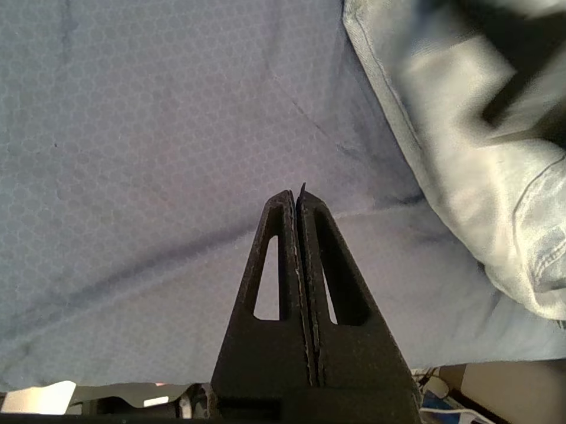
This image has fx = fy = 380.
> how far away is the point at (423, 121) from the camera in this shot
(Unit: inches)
around 13.0 in
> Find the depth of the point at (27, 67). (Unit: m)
around 0.188 m
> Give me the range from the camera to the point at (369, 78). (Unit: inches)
around 12.4 in
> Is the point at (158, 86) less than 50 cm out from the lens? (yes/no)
yes
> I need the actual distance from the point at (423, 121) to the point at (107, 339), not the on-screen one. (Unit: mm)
around 297 mm
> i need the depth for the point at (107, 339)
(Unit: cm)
around 25.0 cm
